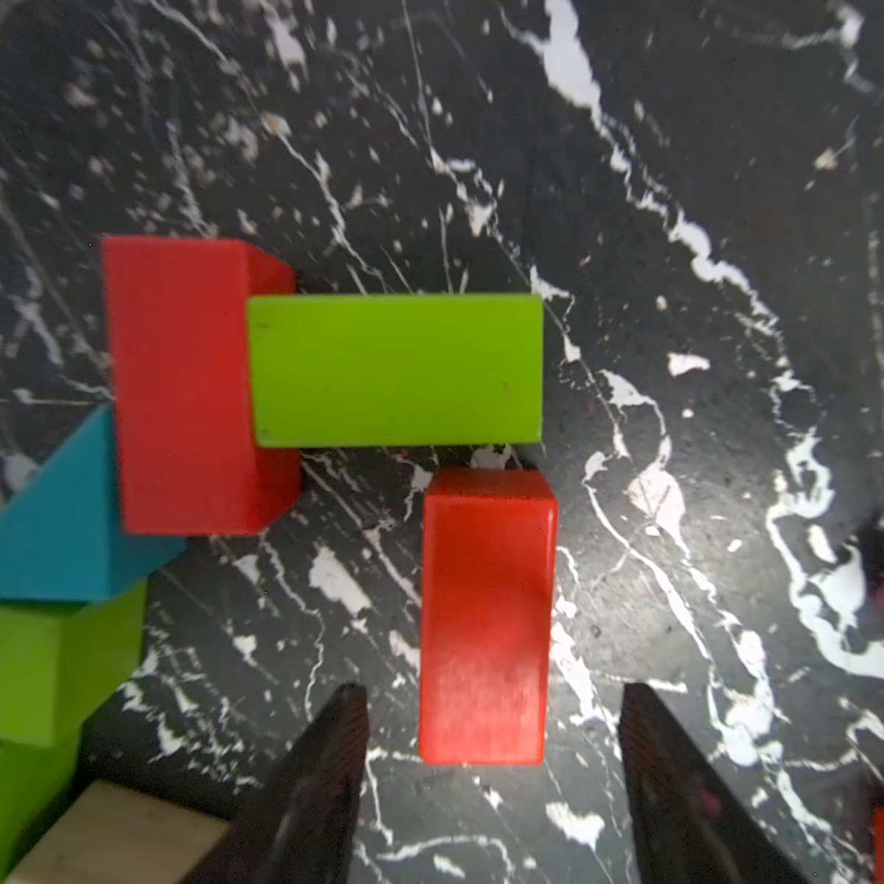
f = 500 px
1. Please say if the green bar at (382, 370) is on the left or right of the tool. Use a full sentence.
Relative to the gripper, the green bar at (382, 370) is on the left.
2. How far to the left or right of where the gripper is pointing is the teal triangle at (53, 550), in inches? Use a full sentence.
The side-to-side move that centers the gripper on the teal triangle at (53, 550) is 3.6 inches left.
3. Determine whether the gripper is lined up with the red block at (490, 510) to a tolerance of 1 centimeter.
no
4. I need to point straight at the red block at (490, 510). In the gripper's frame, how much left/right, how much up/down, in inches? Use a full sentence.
To center the red block at (490, 510) on the tool axis, the gripper moves 0.1 inches left and 1.0 inches up.
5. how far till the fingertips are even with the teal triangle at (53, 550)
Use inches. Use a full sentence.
Only counting the approach direction, the teal triangle at (53, 550) is forward of the fingertip plane by 0.8 inches.
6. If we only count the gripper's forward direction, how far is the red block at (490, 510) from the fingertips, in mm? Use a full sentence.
For the fingertips to be even with the red block at (490, 510), the arm must advance 25 millimeters.
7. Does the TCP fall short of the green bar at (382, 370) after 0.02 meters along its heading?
yes
